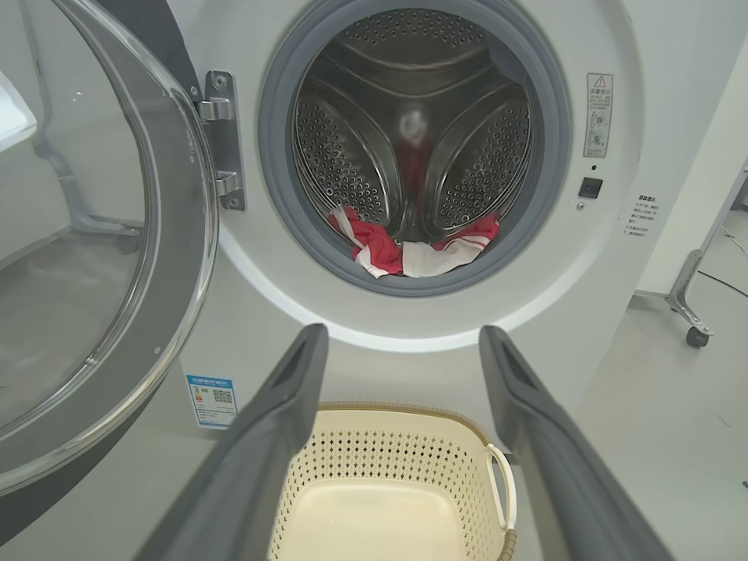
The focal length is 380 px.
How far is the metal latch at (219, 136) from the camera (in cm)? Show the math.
Real span ≈ 13.3 cm
Edges: (213, 71), (226, 208)
Apparent span = √((226 - 213)² + (208 - 71)²) = 138 px
Depth = focal length · real span / apparent span = 380 · 13.3 / 138 = 36.6 cm
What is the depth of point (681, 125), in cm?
35.8
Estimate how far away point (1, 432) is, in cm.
21.2
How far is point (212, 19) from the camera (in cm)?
32.6
